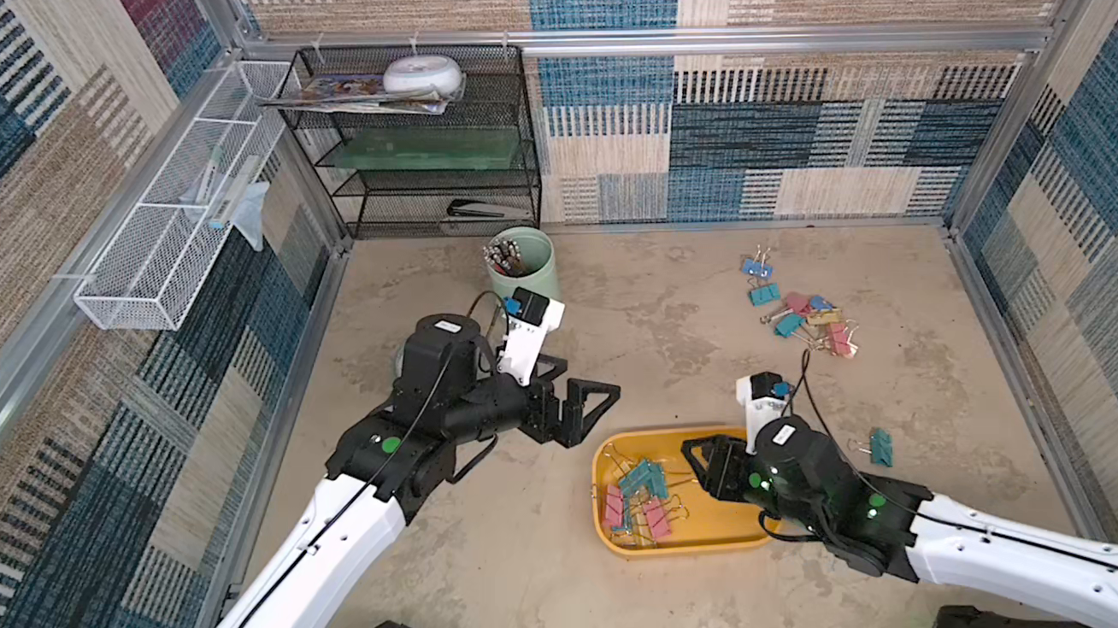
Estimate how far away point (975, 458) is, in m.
0.94
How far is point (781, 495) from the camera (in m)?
0.64
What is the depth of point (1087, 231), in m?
0.93
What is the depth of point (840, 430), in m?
0.97
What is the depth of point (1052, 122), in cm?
99.7
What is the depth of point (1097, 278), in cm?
91.5
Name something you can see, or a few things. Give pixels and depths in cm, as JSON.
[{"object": "yellow binder clip", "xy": [643, 536], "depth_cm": 84.7}, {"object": "mint green pen cup", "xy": [538, 273], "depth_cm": 96.3}, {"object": "pens in cup", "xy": [503, 255], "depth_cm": 95.4}]
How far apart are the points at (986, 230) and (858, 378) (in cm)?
41.7
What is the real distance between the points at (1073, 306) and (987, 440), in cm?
23.6
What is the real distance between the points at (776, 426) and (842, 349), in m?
0.44
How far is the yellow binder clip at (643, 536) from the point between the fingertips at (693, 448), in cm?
14.4
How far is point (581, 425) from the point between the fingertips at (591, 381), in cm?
8.1
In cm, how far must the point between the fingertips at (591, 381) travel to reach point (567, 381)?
9.6
